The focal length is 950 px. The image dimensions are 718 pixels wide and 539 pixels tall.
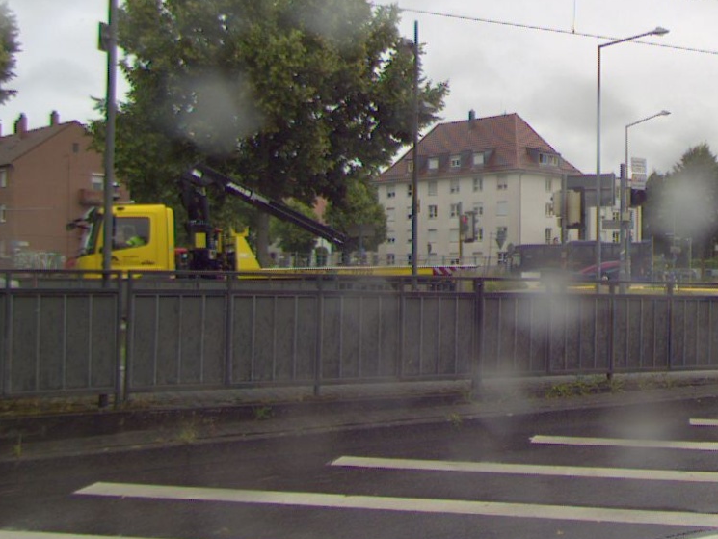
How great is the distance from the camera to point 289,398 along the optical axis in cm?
767

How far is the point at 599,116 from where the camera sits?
20254 mm

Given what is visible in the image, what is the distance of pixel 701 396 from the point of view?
833cm

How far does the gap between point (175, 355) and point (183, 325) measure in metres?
0.22

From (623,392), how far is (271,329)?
3244 mm

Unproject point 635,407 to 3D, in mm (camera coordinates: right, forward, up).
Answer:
(2409, 8061, -1169)

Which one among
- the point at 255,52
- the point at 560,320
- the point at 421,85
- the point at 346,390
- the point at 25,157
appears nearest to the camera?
the point at 346,390

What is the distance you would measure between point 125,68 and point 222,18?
4407 mm

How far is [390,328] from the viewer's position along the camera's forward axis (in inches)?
319

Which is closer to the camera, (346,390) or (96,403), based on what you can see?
(96,403)

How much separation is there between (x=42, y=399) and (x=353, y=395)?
7.16 ft

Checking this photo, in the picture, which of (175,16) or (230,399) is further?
(175,16)

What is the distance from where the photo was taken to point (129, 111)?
1210 inches

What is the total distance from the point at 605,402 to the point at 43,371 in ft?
14.2

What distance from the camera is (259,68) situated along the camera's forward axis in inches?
1109

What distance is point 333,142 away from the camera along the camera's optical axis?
3312 cm

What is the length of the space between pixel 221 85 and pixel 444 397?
2346cm

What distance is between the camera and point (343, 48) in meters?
31.6

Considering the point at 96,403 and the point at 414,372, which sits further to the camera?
the point at 414,372

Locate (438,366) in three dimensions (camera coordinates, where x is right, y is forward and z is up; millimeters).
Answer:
(698, 8242, -810)

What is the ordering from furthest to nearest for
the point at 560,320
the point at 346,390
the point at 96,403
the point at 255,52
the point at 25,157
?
the point at 25,157
the point at 255,52
the point at 560,320
the point at 346,390
the point at 96,403

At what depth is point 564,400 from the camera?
26.9 feet

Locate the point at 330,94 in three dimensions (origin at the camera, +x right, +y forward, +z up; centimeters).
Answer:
(-91, 3370, 581)
